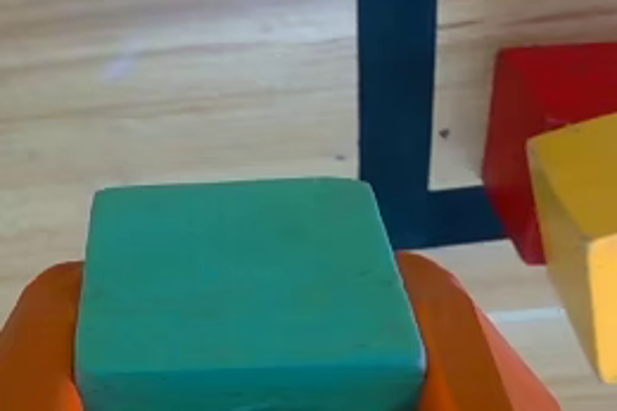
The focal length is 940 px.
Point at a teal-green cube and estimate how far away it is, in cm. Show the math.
Pixel: (245, 338)
Opposite edges: (76, 367), (420, 351)
Span in pixels = √((420 - 76)² + (367 - 351)²) = 344 px
Physical span ≈ 3.9 cm
Distance = focal length · physical span / span in pixels = 940 · 3.9 / 344 = 10.7 cm
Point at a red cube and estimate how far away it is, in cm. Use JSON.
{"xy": [546, 89], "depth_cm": 21.8}
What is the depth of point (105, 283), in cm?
11.9
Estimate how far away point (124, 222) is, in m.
0.129
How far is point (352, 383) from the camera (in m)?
0.107
